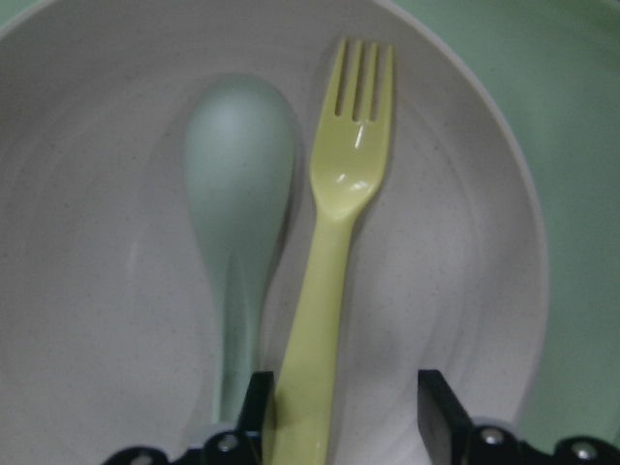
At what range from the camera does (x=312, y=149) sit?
0.15 m

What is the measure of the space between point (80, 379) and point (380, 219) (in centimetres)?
11.9

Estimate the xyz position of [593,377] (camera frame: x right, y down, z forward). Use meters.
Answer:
(0.107, 0.055, 0.171)

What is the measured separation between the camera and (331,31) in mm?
145

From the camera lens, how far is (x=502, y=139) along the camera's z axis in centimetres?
14.0

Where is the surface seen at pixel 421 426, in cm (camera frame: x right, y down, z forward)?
(3.7, 6.5, 15.0)

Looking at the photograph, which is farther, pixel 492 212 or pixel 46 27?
pixel 492 212

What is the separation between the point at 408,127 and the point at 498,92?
38 mm

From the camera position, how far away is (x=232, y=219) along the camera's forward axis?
0.15 meters

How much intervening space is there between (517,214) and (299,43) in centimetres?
9.0

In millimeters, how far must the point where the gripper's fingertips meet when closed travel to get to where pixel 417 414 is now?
28

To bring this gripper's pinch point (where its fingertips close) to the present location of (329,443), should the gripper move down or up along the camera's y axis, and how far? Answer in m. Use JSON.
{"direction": "down", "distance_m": 0.018}

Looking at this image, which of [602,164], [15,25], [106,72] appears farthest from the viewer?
[602,164]

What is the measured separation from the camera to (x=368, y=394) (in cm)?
16.4

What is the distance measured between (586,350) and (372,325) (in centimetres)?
8.3

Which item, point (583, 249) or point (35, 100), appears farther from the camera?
point (583, 249)

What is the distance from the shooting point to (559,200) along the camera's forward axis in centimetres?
16.7

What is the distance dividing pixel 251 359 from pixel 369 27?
4.60 inches

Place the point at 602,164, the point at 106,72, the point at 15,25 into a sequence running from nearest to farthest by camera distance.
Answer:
the point at 15,25 < the point at 106,72 < the point at 602,164

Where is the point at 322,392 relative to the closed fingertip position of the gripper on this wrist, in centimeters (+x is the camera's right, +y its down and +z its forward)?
(-0.9, -0.4, -0.8)

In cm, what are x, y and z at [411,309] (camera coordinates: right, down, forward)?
(3.6, 2.7, 16.2)

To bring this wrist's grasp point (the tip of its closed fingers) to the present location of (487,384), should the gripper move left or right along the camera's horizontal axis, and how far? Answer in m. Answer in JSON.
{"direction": "right", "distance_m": 0.047}

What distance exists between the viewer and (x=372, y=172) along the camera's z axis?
0.15 metres

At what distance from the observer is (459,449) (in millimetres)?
114

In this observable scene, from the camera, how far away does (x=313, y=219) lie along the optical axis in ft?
0.52

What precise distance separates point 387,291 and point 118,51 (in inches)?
4.70

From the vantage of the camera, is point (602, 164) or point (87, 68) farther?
point (602, 164)
